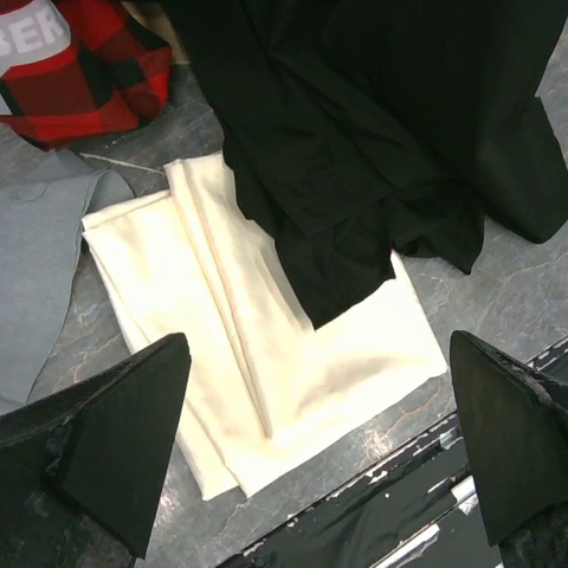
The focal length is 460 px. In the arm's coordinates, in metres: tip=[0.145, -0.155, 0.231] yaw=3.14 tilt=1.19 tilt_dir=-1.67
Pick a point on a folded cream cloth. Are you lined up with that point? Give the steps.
Folded cream cloth: pixel (258, 343)
Spot straight below the gripper: (260, 389)
Error right in the image ~ -0.002 m
Error up in the image ~ 0.034 m
Image right, in the arm's axes = (cos(yaw), sin(yaw)) = (cos(3.14), sin(3.14)) = (-1.000, 0.002)
Image up, in the arm's axes = (-sin(yaw), cos(yaw)) = (-0.002, -1.000)
Move = error right * image right + error up * image up = -0.002 * (-1.000, 0.002) + 0.034 * (-0.002, -1.000) = (0.002, -0.034) m
Target = tip + move = (0.145, -0.155) + (0.002, -0.034) = (0.147, -0.189) m
Length of the move = sqrt(0.002**2 + (-0.034)**2) = 0.034 m
Lined up (within 0.02 m)? 0.034 >= 0.02, so no
